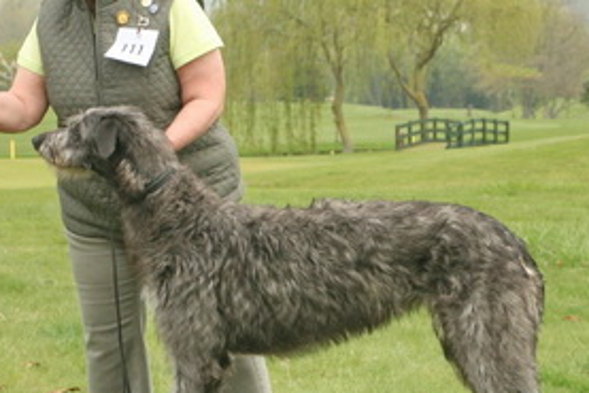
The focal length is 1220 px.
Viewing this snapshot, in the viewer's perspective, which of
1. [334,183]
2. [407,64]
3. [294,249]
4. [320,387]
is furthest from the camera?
[407,64]

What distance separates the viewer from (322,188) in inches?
1001

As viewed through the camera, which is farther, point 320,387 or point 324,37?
point 324,37

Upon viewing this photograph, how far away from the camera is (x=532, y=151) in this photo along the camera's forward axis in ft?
104

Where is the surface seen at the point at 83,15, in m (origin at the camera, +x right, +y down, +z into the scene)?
(-0.96, -0.82, 5.60)

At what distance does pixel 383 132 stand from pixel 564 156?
106ft

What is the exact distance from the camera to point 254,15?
46482mm

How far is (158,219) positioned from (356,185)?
20.9 metres

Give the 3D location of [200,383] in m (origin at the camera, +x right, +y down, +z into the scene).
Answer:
(-0.40, 0.81, 5.25)

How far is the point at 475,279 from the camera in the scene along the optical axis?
503 cm

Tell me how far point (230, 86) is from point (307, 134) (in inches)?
165

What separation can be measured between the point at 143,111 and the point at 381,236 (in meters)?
1.25

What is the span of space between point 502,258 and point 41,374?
4.34m

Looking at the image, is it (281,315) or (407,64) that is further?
(407,64)

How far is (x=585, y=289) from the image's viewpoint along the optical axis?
1144 cm

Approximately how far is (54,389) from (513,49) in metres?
45.4

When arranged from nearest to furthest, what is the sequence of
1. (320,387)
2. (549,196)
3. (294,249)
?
(294,249) → (320,387) → (549,196)

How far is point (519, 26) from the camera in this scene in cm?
5029

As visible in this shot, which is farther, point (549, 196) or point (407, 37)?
point (407, 37)

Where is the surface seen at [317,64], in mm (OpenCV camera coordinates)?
(901, -5103, 47767)

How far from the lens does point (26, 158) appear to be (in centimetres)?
4382

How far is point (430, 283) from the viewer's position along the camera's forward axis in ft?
16.8

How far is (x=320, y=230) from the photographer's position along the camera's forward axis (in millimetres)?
5221
